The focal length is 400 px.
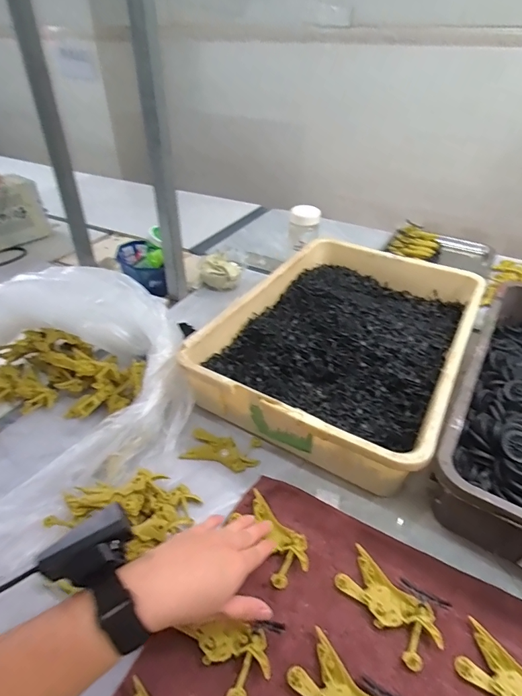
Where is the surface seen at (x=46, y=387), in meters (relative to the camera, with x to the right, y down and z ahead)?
(-0.331, 0.061, 0.613)

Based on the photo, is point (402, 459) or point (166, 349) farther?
point (166, 349)

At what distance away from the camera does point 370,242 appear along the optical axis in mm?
1276

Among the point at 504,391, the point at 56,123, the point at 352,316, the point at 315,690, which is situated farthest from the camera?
the point at 56,123

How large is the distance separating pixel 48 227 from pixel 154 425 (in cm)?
87.3

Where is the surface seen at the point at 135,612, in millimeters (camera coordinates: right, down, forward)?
(-92, 194, 292)

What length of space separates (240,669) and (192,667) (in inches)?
1.68

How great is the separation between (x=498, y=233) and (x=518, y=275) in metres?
1.29

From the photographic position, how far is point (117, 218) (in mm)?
1549

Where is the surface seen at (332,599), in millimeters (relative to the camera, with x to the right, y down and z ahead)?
(73, 257, 405)

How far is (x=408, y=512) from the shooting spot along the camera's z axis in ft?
1.59

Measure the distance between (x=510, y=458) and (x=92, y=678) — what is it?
1.545 feet

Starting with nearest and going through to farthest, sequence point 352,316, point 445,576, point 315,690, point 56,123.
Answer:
point 315,690 → point 445,576 → point 352,316 → point 56,123

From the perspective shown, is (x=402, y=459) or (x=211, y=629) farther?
(x=402, y=459)

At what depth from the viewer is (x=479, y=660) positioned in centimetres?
36.4

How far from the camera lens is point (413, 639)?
37.5cm

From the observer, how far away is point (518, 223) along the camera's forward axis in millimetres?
1912

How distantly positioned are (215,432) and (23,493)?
239 millimetres

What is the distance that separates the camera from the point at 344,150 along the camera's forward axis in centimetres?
187.8

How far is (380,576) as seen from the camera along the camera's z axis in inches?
16.32

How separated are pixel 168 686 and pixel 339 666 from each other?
151mm

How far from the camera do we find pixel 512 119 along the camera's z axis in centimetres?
167.5

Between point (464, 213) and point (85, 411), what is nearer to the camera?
point (85, 411)
